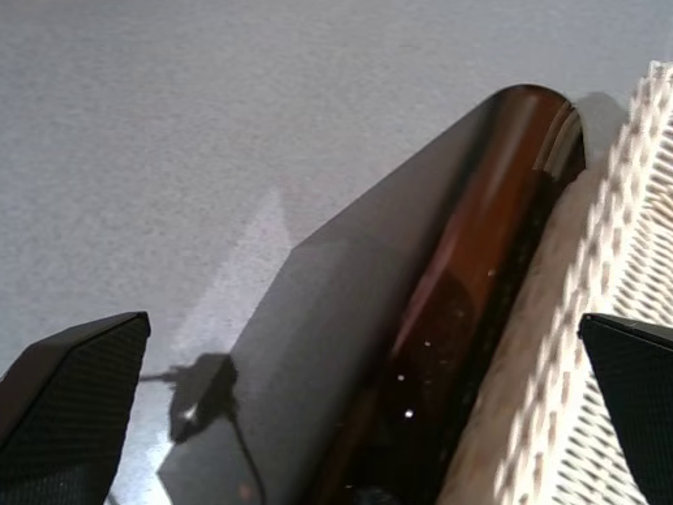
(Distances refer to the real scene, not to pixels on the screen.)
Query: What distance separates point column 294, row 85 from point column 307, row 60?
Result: 4.5 centimeters
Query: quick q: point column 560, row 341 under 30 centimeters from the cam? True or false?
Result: true
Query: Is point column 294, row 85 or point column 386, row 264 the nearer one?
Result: That would be point column 386, row 264.
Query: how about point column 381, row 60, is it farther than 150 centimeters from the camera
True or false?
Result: false
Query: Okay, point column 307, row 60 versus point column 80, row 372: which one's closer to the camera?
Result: It's point column 80, row 372.
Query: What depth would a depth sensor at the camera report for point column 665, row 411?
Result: The camera is 8.1 centimeters from point column 665, row 411.
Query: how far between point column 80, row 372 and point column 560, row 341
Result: Straight line: 13.7 centimeters.
